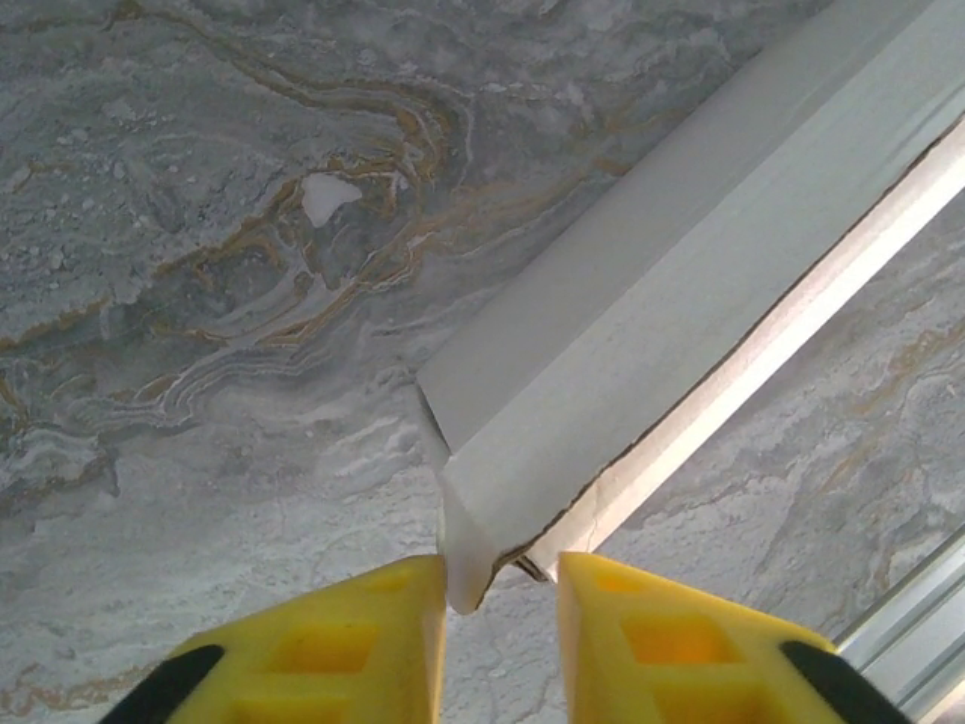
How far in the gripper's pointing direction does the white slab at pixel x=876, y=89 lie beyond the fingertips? 6 cm
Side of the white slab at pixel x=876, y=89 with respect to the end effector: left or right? right
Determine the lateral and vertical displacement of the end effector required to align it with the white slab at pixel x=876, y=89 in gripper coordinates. 7 cm to the right and 7 cm up
